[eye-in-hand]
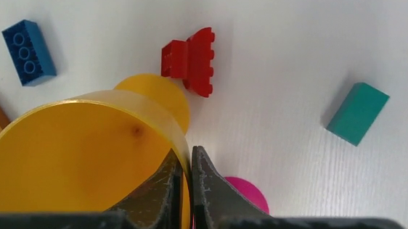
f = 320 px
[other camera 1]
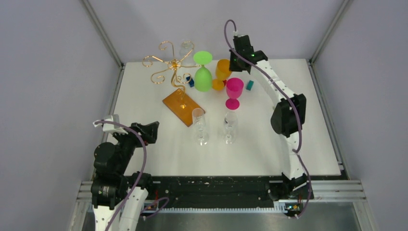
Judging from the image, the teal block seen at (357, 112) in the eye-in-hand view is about 49 millimeters long.
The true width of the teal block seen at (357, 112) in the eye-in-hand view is 30 millimeters.
